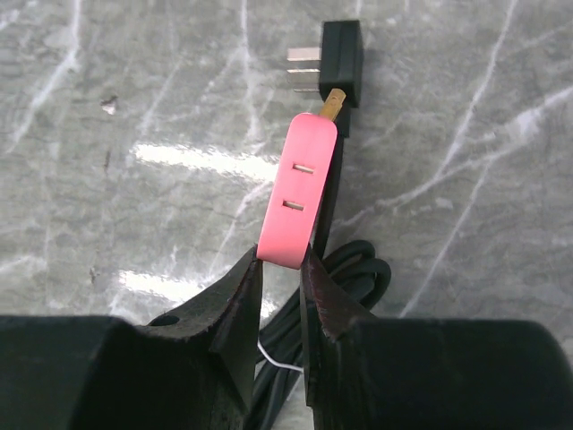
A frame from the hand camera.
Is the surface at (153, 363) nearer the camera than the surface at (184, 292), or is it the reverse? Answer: the surface at (153, 363)
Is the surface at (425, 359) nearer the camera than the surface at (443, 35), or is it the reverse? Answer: the surface at (425, 359)
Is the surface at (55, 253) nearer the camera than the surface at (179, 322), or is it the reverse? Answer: the surface at (179, 322)
